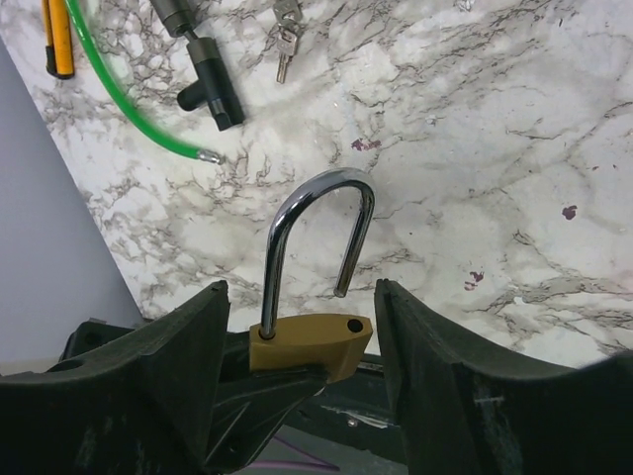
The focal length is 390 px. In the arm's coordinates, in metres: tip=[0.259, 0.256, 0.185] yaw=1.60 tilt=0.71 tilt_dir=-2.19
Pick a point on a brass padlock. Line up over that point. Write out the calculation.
Brass padlock: at (332, 340)
Where the gripper would land: (448, 176)
Offset right in the picture ≈ 0.003 m
Offset up in the picture ≈ -0.034 m
Picture right, in the arm's axes = (cos(yaw), sin(yaw)) = (cos(1.60), sin(1.60)) = (-0.029, 1.000)
Picture up, in the arm's axes = (-sin(yaw), cos(yaw)) = (-1.000, -0.029)
Move = offset right * picture right + offset up * picture up = 0.003 * (-0.029, 1.000) + (-0.034) * (-1.000, -0.029) = (0.034, 0.004) m
New position = tip + move = (0.259, 0.256) + (0.034, 0.004) = (0.293, 0.260) m
Length of the move = sqrt(0.034^2 + 0.004^2) = 0.034 m
Lined up already (within 0.02 m)? 0.034 >= 0.02, so no
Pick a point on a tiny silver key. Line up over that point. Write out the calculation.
Tiny silver key: at (287, 40)
Where the gripper would land: (448, 176)
Offset right in the picture ≈ -0.131 m
Offset up in the picture ≈ 0.089 m
Picture right, in the arm's axes = (cos(yaw), sin(yaw)) = (cos(1.60), sin(1.60)) = (-0.029, 1.000)
Picture up, in the arm's axes = (-sin(yaw), cos(yaw)) = (-1.000, -0.029)
Move = offset right * picture right + offset up * picture up = -0.131 * (-0.029, 1.000) + 0.089 * (-1.000, -0.029) = (-0.085, -0.134) m
New position = tip + move = (0.259, 0.256) + (-0.085, -0.134) = (0.174, 0.122) m
Length of the move = sqrt((-0.085)^2 + (-0.134)^2) = 0.159 m
Lined up already (within 0.02 m)? 0.159 >= 0.02, so no
